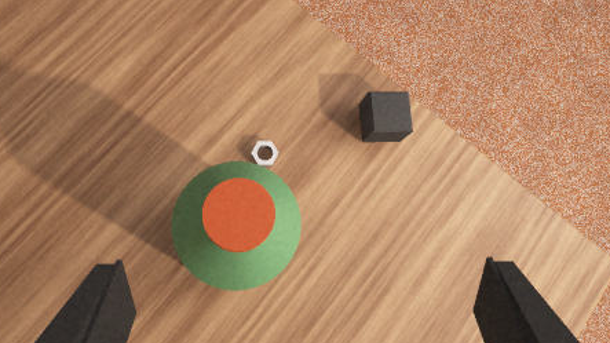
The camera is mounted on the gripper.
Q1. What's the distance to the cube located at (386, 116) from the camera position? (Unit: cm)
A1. 33.7

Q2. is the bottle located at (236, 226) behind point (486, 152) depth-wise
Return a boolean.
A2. False

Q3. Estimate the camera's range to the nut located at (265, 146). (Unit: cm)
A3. 34.6

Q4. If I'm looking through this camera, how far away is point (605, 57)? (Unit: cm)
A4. 124.6

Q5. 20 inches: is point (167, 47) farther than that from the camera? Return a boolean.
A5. False

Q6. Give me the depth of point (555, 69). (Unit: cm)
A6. 121.8

